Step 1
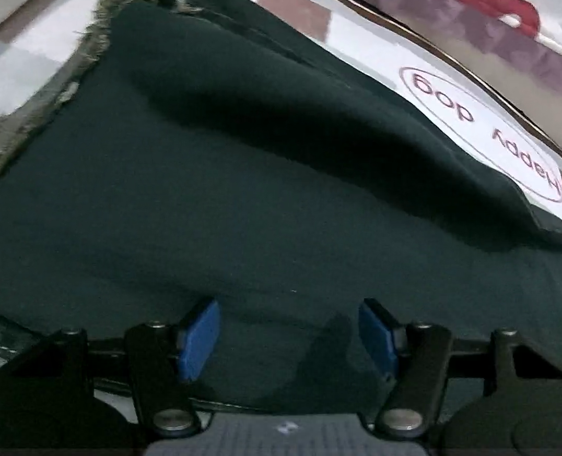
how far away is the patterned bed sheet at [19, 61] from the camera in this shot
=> 0.184 m
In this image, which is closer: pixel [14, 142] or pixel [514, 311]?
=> Pixel [14, 142]
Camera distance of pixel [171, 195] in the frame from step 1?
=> 0.177 m
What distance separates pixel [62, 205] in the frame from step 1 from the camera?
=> 0.153 m
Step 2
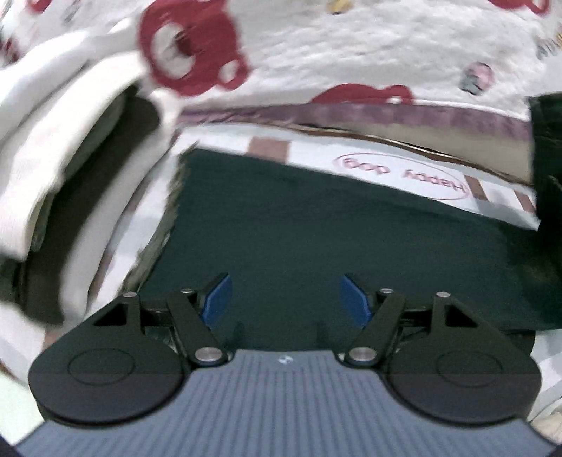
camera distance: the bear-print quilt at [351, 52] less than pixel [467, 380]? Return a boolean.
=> False
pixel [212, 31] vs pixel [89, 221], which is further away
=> Pixel [212, 31]
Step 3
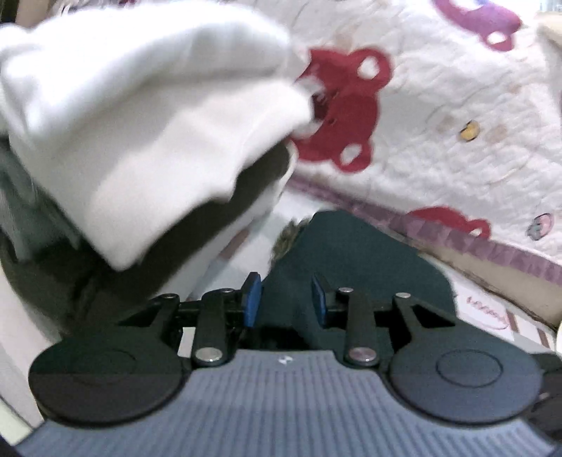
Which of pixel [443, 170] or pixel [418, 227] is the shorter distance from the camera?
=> Pixel [443, 170]
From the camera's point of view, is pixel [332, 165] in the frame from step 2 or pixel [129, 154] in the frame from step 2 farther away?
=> Pixel [332, 165] in the frame from step 2
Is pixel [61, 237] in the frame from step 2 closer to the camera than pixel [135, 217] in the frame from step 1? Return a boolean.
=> False
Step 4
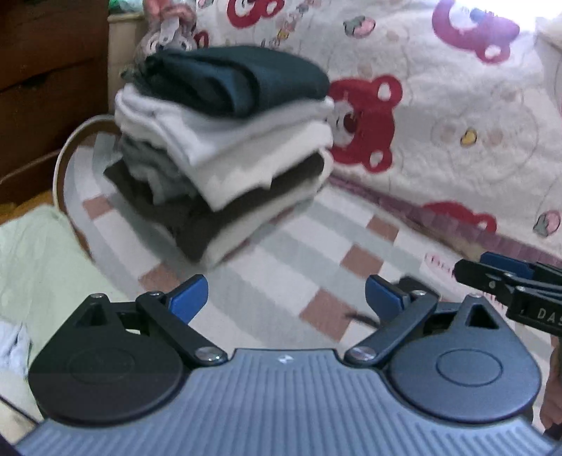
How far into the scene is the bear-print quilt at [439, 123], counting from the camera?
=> 0.470 m
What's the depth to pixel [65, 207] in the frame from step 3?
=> 0.091 m
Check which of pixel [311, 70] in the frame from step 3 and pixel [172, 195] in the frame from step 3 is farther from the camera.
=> Pixel [311, 70] in the frame from step 3
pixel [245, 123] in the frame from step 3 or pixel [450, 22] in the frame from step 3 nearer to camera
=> Pixel [245, 123] in the frame from step 3
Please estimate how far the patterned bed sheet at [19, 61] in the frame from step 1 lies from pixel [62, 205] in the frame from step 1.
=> 0.116 m
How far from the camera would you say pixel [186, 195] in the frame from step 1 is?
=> 0.181 m
